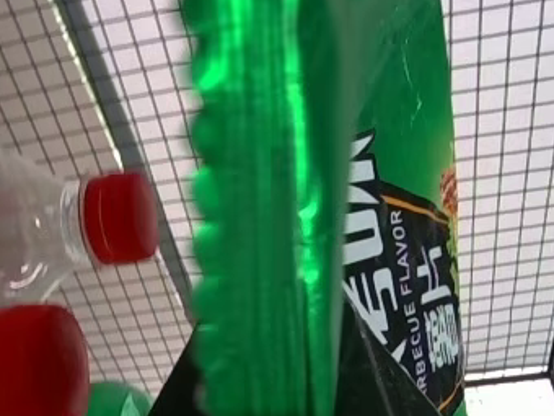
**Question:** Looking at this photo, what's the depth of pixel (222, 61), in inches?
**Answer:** ~2.9 inches

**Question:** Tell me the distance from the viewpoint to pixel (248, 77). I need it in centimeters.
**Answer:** ~7.5 centimeters

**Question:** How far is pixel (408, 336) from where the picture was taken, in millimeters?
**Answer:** ~125 millimeters

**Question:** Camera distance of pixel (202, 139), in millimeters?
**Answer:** ~75 millimeters

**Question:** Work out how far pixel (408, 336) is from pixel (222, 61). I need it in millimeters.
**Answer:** ~72 millimeters

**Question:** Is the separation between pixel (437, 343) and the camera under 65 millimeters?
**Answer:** no

